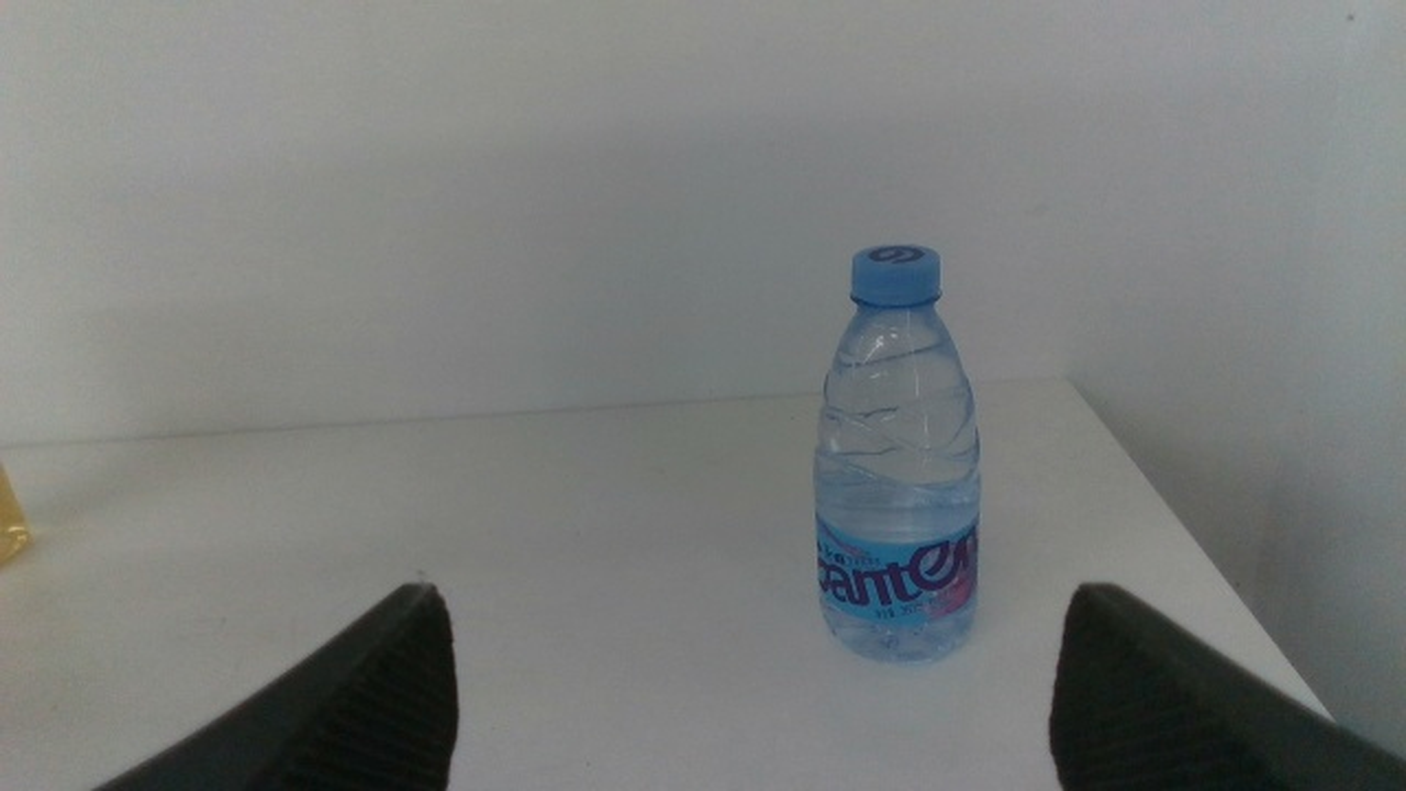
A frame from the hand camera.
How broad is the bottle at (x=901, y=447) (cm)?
6.2 centimetres.
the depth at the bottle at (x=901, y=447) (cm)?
36.8 centimetres.
